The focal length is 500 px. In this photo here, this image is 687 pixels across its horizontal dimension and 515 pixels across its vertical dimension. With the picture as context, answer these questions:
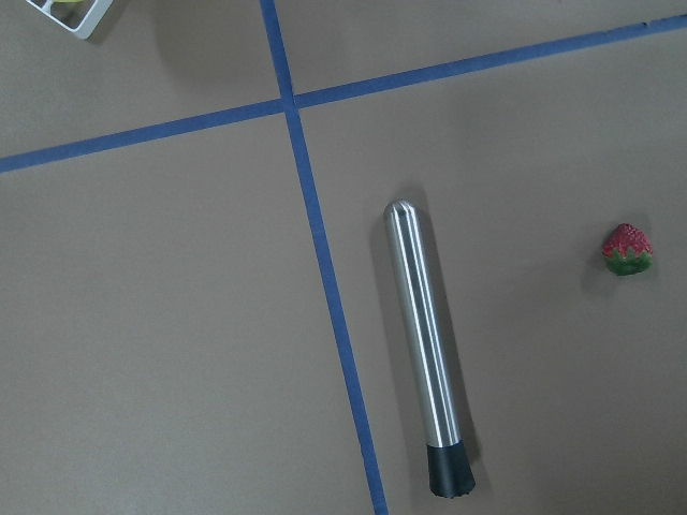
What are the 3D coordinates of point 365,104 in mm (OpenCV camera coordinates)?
(16, -110, 355)

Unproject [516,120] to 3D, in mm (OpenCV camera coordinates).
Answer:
(125, -100, 359)

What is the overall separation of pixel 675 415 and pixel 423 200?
0.253 meters

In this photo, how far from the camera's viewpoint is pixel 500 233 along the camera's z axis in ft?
1.189

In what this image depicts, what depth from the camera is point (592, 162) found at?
363 millimetres

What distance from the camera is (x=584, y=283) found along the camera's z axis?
1.203 ft

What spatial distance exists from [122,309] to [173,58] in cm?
18.0

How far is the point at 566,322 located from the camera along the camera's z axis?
14.48 inches

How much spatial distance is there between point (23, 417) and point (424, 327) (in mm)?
293

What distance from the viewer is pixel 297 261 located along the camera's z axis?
0.358m

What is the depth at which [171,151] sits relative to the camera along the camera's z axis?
351 mm

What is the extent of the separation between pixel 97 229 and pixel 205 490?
0.670 ft

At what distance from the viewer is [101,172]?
13.76 inches

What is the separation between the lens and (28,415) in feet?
1.165

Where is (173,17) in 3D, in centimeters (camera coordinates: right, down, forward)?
(-11.9, -16.9, 34.6)

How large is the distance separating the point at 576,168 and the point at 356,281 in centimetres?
18.0

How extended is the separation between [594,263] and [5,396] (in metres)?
0.436

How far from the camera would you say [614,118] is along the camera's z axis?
0.362 metres
